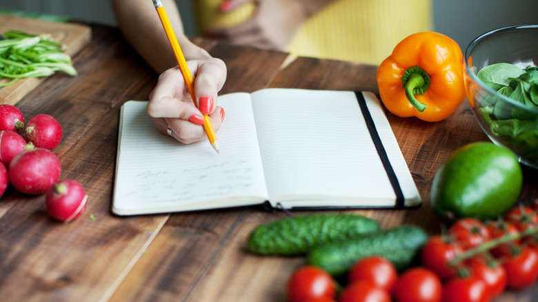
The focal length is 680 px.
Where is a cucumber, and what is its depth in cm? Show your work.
Location: (307, 233)
Edges: (247, 243), (376, 222)
Span in pixels = sqrt((376 - 247)^2 + (243 - 222)^2) = 131 px
Physical span: about 10.1 cm
Depth = focal length * physical span / span in pixels = 680 * 10.1 / 131 = 52.4 cm
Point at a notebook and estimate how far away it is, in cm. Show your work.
Location: (267, 156)
Edges: (116, 165), (399, 150)
Span in pixels = sqrt((399 - 116)^2 + (165 - 150)^2) = 283 px
Physical span: about 25.9 cm
Depth = focal length * physical span / span in pixels = 680 * 25.9 / 283 = 62.2 cm
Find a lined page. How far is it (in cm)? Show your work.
Location: (187, 165)
Edges: (116, 172), (258, 156)
Span in pixels = sqrt((258 - 116)^2 + (172 - 156)^2) = 143 px
Physical span: about 12.9 cm
Depth = focal length * physical span / span in pixels = 680 * 12.9 / 143 = 61.3 cm
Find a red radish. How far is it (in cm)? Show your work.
Location: (34, 170)
Edges: (10, 180), (58, 159)
Span in pixels = sqrt((58 - 10)^2 + (180 - 159)^2) = 52 px
Physical span: about 4.6 cm
Depth = focal length * physical span / span in pixels = 680 * 4.6 / 52 = 60.2 cm
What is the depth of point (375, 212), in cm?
57.5
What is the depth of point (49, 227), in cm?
56.8
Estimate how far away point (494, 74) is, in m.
0.628
